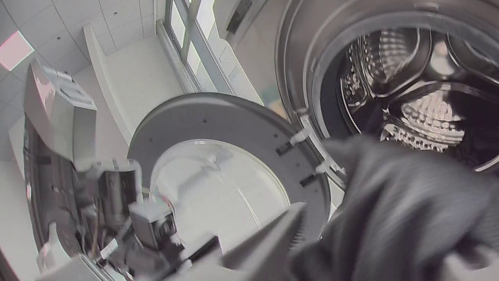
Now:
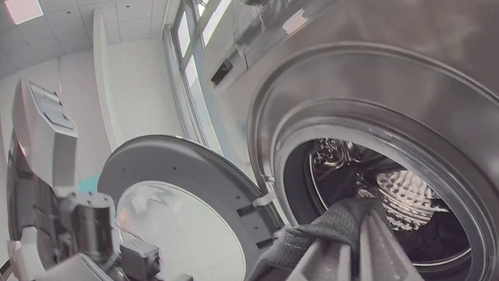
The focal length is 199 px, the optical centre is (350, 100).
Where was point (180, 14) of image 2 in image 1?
[169, 5]
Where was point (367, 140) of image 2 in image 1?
[412, 21]
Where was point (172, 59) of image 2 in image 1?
[171, 51]
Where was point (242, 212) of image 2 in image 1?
[280, 152]
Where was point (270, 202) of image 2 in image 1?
[307, 137]
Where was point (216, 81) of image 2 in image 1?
[232, 29]
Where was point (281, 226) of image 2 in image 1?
[321, 160]
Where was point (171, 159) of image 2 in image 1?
[200, 113]
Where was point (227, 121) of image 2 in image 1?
[249, 67]
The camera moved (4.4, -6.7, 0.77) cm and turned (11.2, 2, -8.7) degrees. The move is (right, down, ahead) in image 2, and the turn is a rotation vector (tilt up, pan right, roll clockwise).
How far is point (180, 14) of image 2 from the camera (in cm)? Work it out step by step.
Match in image 1: (169, 5)
Lens distortion: too large to triangulate
Depth by eye: about 264.4 cm
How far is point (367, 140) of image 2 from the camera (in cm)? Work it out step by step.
Match in image 1: (412, 21)
Lens distortion: too large to triangulate
Depth by eye: about 17.6 cm
